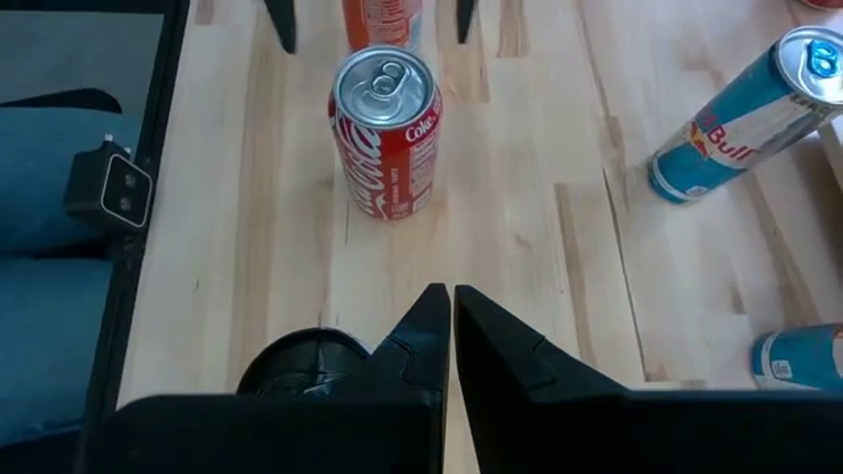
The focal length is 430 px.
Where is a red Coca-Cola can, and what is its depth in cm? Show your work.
Location: (385, 103)
Edge pixels: (333, 132), (437, 132)
Apparent size = 437 - 333 = 104 px
Real size: about 5.8 cm
Depth = focal length * real size / apparent size = 430 * 5.8 / 104 = 24.0 cm
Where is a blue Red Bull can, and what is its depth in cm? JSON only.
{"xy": [780, 100], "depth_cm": 23.1}
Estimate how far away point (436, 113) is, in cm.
23.5
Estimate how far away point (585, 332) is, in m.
0.308
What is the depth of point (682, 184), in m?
0.320
